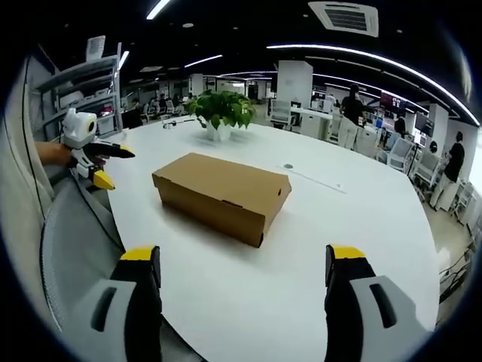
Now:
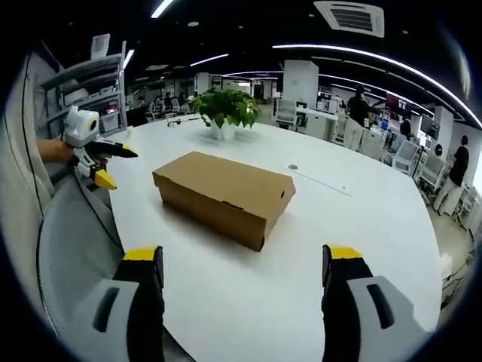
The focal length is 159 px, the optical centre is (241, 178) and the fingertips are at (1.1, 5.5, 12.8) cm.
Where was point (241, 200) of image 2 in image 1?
[239, 198]
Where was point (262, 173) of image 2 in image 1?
[259, 172]
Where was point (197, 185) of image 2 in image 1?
[196, 185]
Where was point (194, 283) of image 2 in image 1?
[196, 281]
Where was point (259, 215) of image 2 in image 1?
[259, 212]
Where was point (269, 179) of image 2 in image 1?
[266, 178]
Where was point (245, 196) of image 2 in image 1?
[243, 195]
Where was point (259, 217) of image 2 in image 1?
[258, 214]
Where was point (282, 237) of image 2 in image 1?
[279, 235]
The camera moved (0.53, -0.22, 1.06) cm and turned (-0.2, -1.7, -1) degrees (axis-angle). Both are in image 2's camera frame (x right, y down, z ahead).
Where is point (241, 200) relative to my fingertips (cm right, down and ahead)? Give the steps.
Match in image 1: (239, 198)
Lens distortion: small
With the camera's turn undone = (239, 198) rotated by (0.2, 1.7, 1) degrees = (243, 197)
Parallax in y = 197 - 200 = -3 px, too small to triangulate
Depth by eye ~ 26.5 cm
Right of the camera = (x - centre x) * depth / focal length = (241 - 241) * 26.5 / 159 = 0.0 cm
Down from the camera = (y - centre y) * depth / focal length = (200 - 178) * 26.5 / 159 = 3.7 cm
From the fingertips = (right, down, depth) - fingertips = (0.0, 3.7, 26.5) - (1.1, 5.5, 12.8) = (-1.1, -1.8, 13.7) cm
Is that point where the fingertips would close? no
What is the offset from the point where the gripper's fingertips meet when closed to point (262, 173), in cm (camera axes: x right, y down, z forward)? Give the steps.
Match in image 1: (259, 172)
Lens distortion: small
With the camera's turn undone = (259, 172) rotated by (0.2, 1.7, 1) degrees = (264, 172)
Parallax in x = 264 - 262 = 2 px, too small to triangulate
Depth by eye ~ 35.0 cm
Right of the camera = (x - centre x) * depth / focal length = (262 - 241) * 35.0 / 159 = 4.6 cm
Down from the camera = (y - centre y) * depth / focal length = (173 - 178) * 35.0 / 159 = -1.1 cm
From the fingertips = (right, down, depth) - fingertips = (4.6, -1.1, 35.0) - (1.1, 5.5, 12.8) = (3.5, -6.6, 22.2) cm
Is that point where the fingertips would close? no
